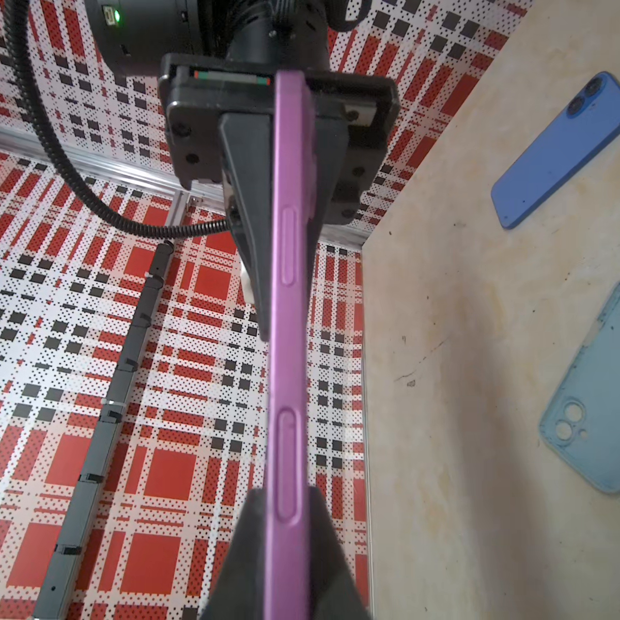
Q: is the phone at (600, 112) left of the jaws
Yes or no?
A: no
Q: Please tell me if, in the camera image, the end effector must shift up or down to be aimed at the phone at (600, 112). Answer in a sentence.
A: As shown by the wrist cam, the gripper reaches the phone at (600, 112) in aim by moving up.
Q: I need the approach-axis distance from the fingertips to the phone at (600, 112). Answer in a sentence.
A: Along where the gripper points, the separation between its tips and the phone at (600, 112) is 303 mm.
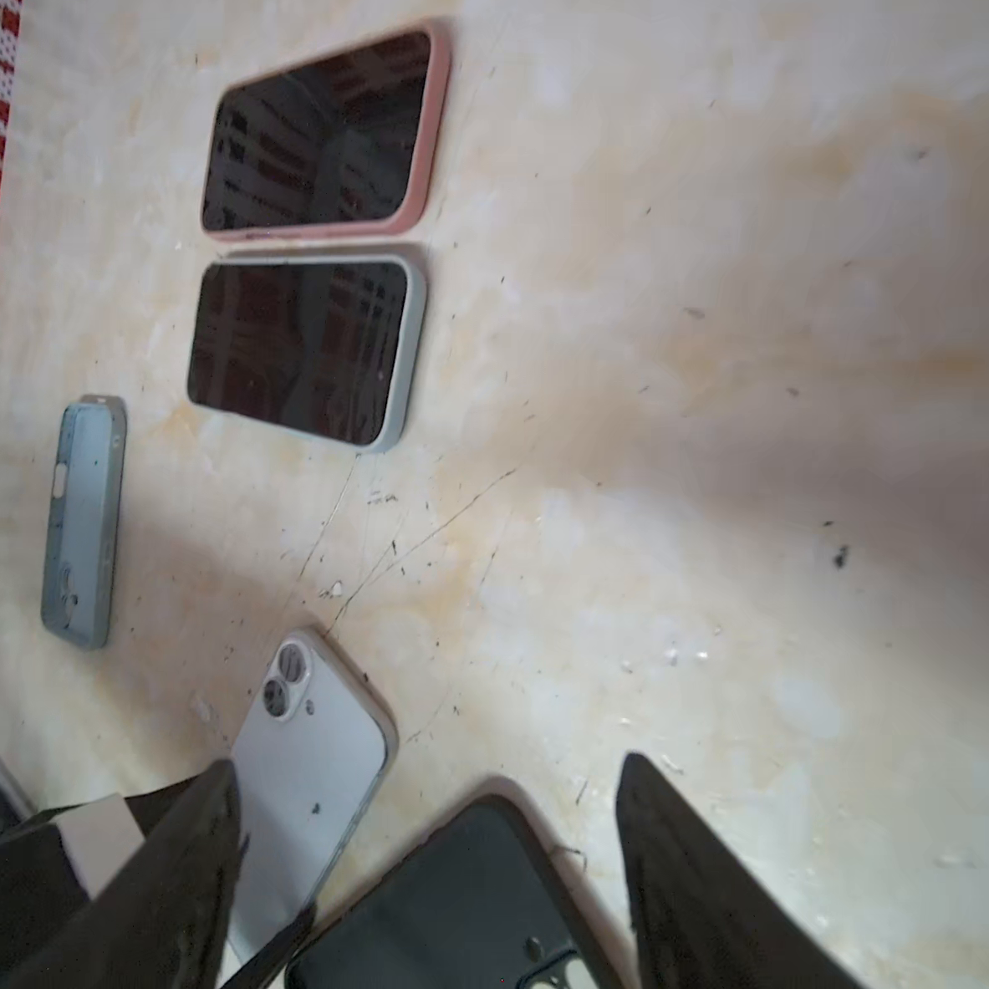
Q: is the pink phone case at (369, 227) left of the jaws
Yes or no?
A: yes
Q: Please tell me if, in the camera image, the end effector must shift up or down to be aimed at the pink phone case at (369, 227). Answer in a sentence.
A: As shown by the wrist cam, the gripper reaches the pink phone case at (369, 227) in aim by moving up.
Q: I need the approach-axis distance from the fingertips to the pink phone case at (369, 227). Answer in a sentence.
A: Along where the gripper points, the separation between its tips and the pink phone case at (369, 227) is 186 mm.
